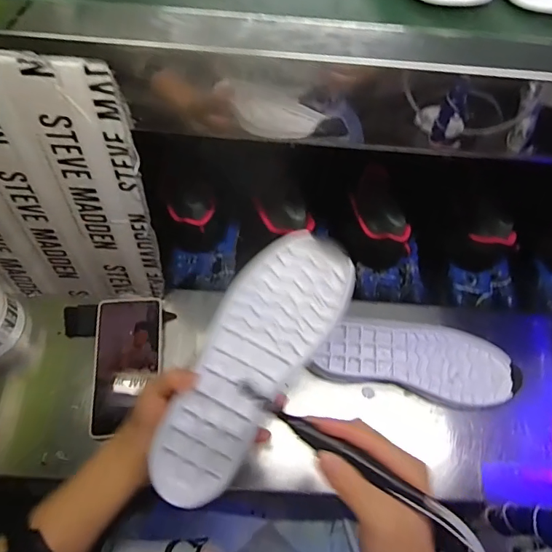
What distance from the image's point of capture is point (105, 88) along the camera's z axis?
34.3 cm

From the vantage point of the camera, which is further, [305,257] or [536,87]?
[536,87]

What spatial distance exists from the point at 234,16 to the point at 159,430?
13.67 inches

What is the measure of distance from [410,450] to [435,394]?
7.6 cm

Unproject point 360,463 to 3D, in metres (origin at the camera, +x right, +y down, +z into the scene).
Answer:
(0.058, 0.130, 0.311)

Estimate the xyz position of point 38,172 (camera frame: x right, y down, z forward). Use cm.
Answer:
(-22.0, -9.6, 41.6)

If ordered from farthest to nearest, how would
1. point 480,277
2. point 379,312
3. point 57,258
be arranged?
point 480,277
point 379,312
point 57,258

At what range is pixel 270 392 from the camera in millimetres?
415

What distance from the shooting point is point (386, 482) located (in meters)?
0.31

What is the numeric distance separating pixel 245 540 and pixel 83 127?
521 mm

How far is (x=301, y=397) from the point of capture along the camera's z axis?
21.89 inches

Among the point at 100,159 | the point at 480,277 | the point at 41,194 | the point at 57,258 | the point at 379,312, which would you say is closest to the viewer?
the point at 100,159

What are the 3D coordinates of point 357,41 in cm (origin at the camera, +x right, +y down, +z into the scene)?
(6.0, -17.3, 32.9)

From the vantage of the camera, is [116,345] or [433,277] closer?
[116,345]

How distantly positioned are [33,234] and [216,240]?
0.26 meters

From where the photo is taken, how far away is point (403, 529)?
30.0 centimetres

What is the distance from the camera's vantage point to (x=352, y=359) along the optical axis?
0.57m

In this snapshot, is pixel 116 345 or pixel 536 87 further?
pixel 536 87

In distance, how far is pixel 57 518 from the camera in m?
0.40

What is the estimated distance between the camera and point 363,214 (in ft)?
2.08

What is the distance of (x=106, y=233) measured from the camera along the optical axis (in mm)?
486

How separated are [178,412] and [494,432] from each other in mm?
391

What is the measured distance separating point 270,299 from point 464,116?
64.4cm
